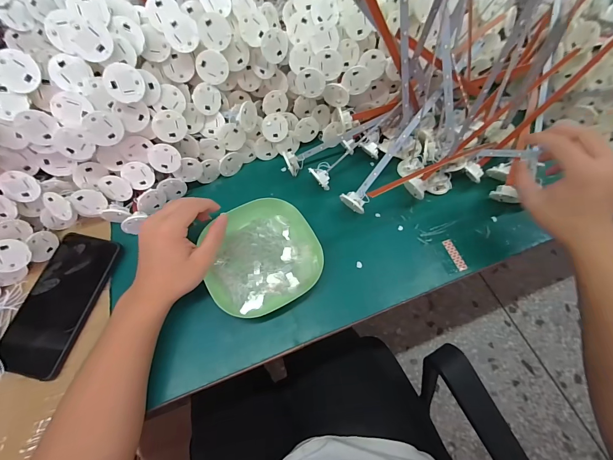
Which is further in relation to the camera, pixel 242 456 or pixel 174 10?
pixel 242 456

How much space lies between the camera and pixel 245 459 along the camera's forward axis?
0.59 m

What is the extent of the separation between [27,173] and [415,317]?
1.10 metres

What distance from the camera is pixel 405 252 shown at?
16.27 inches

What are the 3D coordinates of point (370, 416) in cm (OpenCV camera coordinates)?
(10.8, 31.4, 51.9)

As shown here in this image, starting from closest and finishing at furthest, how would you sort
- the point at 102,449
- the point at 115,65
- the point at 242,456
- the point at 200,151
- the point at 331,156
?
the point at 102,449, the point at 115,65, the point at 200,151, the point at 331,156, the point at 242,456

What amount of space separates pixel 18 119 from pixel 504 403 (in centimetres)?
134.1

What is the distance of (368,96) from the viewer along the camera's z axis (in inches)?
19.08

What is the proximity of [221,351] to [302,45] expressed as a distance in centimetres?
39.4

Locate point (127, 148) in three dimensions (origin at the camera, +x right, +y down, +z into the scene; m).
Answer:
(-0.221, -0.101, 0.381)

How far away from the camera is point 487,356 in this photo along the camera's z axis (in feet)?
3.45

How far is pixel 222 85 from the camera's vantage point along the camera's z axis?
0.43 meters

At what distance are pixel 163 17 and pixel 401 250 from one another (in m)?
0.41

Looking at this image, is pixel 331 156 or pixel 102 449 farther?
pixel 331 156

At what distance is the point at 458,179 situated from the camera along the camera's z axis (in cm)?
45.8

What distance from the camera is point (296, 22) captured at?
393mm

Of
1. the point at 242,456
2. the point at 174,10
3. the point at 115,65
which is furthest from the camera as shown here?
the point at 242,456

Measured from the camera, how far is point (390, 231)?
0.42 metres

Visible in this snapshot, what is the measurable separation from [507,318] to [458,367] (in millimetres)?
798

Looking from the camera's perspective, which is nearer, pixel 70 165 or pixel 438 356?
pixel 70 165

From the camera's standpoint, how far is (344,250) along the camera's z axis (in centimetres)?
40.6

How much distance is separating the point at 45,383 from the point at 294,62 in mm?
477

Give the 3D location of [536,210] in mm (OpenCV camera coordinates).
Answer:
(257, -22, 344)
